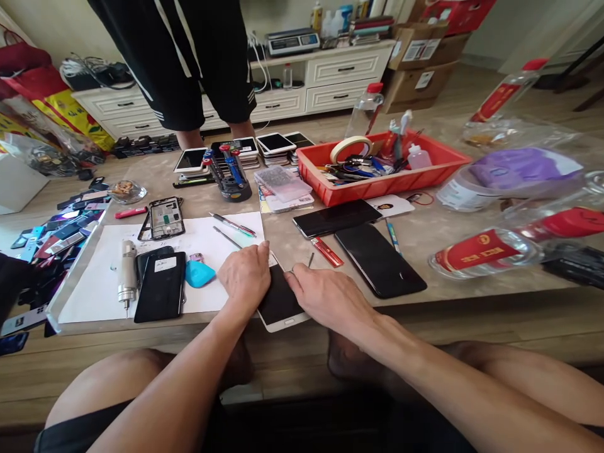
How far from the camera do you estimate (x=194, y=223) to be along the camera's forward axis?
1.345 ft

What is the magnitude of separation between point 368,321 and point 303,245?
0.190m

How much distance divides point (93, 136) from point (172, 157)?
4.335ft

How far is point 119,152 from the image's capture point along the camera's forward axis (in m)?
1.252

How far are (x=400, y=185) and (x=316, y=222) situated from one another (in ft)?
0.664

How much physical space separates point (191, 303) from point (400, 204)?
0.478 meters

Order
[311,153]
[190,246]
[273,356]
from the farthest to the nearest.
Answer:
[273,356], [311,153], [190,246]

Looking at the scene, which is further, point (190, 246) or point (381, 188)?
point (381, 188)

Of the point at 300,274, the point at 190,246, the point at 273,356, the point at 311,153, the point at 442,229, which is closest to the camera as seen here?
the point at 300,274

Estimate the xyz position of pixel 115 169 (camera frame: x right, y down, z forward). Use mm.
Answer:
(-1377, -569, 1208)

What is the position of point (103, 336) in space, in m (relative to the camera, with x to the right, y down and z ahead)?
(-0.644, 0.480, 0.520)

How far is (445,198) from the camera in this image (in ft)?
1.547

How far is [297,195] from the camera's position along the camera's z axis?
456mm

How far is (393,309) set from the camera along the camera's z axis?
34.87 inches

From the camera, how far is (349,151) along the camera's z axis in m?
0.546

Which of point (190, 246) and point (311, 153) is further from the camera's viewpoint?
point (311, 153)

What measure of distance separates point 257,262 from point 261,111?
5.419 ft

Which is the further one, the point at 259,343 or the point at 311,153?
the point at 259,343

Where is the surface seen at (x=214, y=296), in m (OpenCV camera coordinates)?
(-0.145, 0.155, 0.305)

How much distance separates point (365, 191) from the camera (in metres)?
0.449

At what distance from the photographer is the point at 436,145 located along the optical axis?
1.596ft

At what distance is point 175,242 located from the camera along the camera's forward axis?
1.237 feet

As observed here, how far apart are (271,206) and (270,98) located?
144.3 cm
